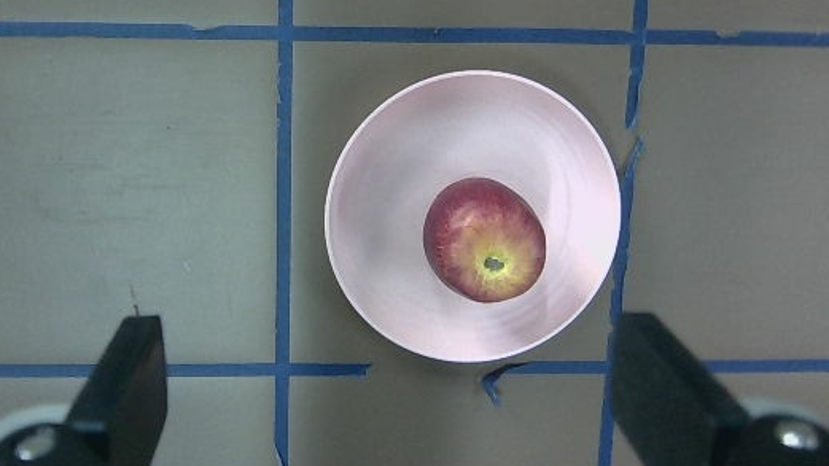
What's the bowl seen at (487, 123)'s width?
About 20 cm.

